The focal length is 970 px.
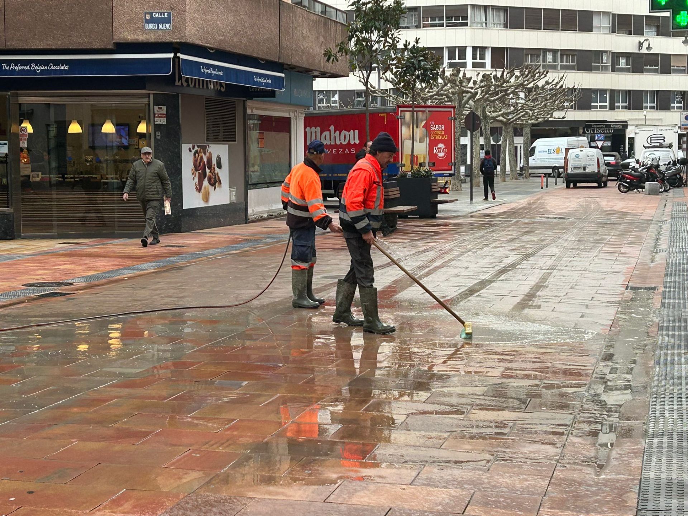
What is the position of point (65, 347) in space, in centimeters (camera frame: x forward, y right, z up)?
(823, -236, -76)

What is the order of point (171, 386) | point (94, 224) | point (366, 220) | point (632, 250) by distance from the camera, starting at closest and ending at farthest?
1. point (171, 386)
2. point (366, 220)
3. point (632, 250)
4. point (94, 224)

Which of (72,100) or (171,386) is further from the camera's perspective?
(72,100)

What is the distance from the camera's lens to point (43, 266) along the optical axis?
14047 millimetres

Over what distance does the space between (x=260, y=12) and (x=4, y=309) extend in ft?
40.0

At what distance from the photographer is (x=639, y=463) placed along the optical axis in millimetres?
4984

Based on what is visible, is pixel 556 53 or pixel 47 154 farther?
pixel 556 53

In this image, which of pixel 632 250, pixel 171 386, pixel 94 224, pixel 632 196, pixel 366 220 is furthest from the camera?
pixel 632 196

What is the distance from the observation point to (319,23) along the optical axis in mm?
24500

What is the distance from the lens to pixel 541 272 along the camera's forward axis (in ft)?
43.1

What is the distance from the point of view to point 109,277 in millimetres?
12922

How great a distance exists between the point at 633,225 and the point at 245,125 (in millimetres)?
9018

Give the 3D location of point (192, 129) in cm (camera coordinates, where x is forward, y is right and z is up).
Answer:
(2017, -314, 267)

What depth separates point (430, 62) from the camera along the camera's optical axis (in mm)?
26484

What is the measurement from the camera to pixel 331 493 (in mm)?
4539

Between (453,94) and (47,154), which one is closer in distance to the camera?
(47,154)

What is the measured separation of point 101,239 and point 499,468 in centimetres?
1463

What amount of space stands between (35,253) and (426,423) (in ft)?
37.5

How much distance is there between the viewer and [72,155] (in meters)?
18.6

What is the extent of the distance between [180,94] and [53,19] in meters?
2.92

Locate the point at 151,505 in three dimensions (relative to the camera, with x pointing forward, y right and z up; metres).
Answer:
(4.42, -0.88, -1.12)

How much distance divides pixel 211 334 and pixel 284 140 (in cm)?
1696

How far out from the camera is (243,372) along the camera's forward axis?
7.20 m
